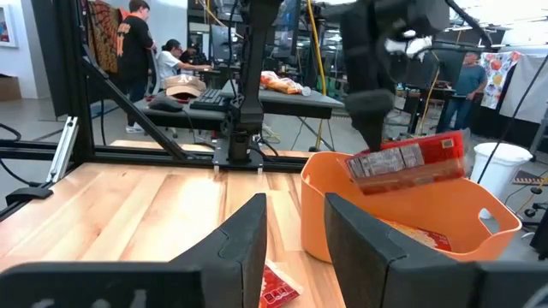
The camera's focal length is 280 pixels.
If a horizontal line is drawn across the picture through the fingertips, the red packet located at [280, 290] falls below it.
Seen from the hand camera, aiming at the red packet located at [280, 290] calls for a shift down.
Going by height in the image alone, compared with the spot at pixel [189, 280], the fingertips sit higher.
